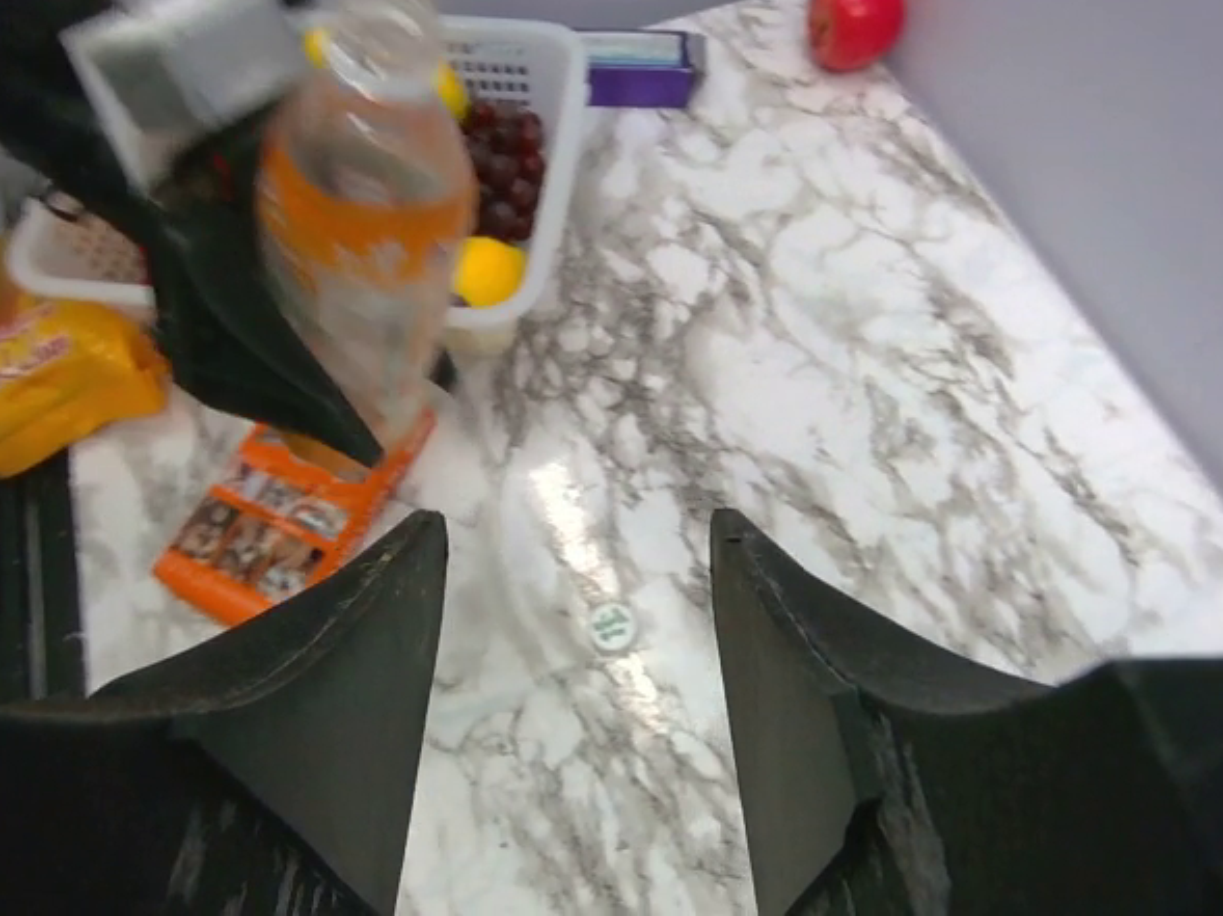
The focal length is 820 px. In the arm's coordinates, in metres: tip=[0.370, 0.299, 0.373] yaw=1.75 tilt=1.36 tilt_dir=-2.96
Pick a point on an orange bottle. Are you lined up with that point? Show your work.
Orange bottle: at (366, 231)
Where the gripper would land if lowered vertically: (603, 752)
Error right in the picture ≈ -0.065 m
Error up in the picture ≈ 0.110 m
Picture right, in the arm's axes = (cos(yaw), sin(yaw)) = (cos(1.75), sin(1.75)) = (-0.178, 0.984)
Picture up, in the arm's axes = (-sin(yaw), cos(yaw)) = (-0.984, -0.178)
Move = error right · picture right + error up · picture up = -0.065 · (-0.178, 0.984) + 0.110 · (-0.984, -0.178) = (-0.097, -0.084) m
Goal = tip + move = (0.370, 0.299) + (-0.097, -0.084) = (0.273, 0.215) m
Length of the move = √((-0.097)² + (-0.084)²) = 0.128 m
Lined up (within 0.02 m)? 0.128 ≥ 0.02, so no
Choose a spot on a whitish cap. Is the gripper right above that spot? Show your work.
Whitish cap: at (609, 626)
Where the gripper would land if lowered vertically: (603, 752)
Error right in the picture ≈ 0.004 m
Error up in the picture ≈ 0.069 m
Picture right, in the arm's axes = (cos(yaw), sin(yaw)) = (cos(1.75), sin(1.75)) = (-0.178, 0.984)
Picture up, in the arm's axes = (-sin(yaw), cos(yaw)) = (-0.984, -0.178)
Move = error right · picture right + error up · picture up = 0.004 · (-0.178, 0.984) + 0.069 · (-0.984, -0.178) = (-0.069, -0.008) m
Goal = tip + move = (0.370, 0.299) + (-0.069, -0.008) = (0.301, 0.291) m
Length of the move = √((-0.069)² + (-0.008)²) = 0.069 m
Lined up (within 0.02 m)? 0.069 ≥ 0.02, so no
